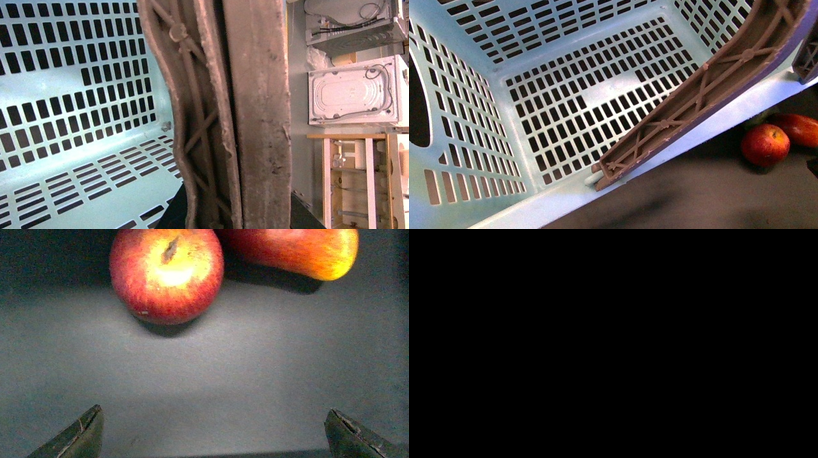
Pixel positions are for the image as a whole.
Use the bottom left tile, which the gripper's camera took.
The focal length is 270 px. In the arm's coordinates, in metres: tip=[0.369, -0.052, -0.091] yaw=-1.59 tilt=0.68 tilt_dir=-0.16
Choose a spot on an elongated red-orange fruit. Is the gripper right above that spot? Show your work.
Elongated red-orange fruit: pixel (283, 231)
Where the gripper would land: (183, 405)
Offset right in the picture ≈ 0.060 m
Offset up in the picture ≈ 0.120 m
Picture right, in the arm's axes = (cos(yaw), sin(yaw)) = (cos(-1.59), sin(-1.59)) = (-0.019, -1.000)
Picture up, in the arm's axes = (-sin(yaw), cos(yaw)) = (1.000, -0.019)
Move = offset right × picture right + offset up × picture up = 0.060 × (-0.019, -1.000) + 0.120 × (1.000, -0.019) = (0.119, -0.062) m
Goal = tip + move = (0.369, -0.052) + (0.119, -0.062) = (0.488, -0.114) m
Length of the move = √(0.119² + (-0.062)²) = 0.134 m
Lined up (within 0.02 m)? 0.134 ≥ 0.02, so no
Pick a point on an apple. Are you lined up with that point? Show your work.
Apple: pixel (166, 264)
Where the gripper would land: (183, 405)
Offset right in the picture ≈ -0.019 m
Offset up in the picture ≈ 0.084 m
Picture right, in the arm's axes = (cos(yaw), sin(yaw)) = (cos(-1.59), sin(-1.59)) = (-0.019, -1.000)
Picture up, in the arm's axes = (-sin(yaw), cos(yaw)) = (1.000, -0.019)
Move = offset right × picture right + offset up × picture up = -0.019 × (-0.019, -1.000) + 0.084 × (1.000, -0.019) = (0.084, 0.017) m
Goal = tip + move = (0.369, -0.052) + (0.084, 0.017) = (0.453, -0.035) m
Length of the move = √(0.084² + 0.017²) = 0.086 m
Lined up (within 0.02 m)? 0.086 ≥ 0.02, so no
